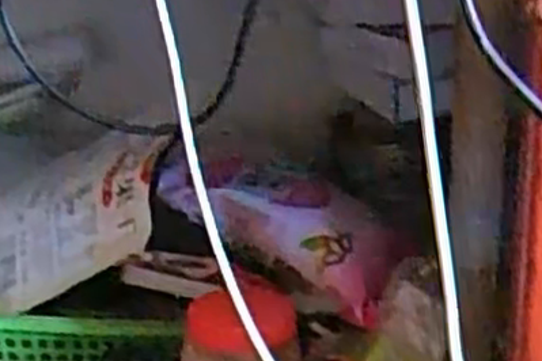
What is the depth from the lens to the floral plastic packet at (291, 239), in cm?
79.3
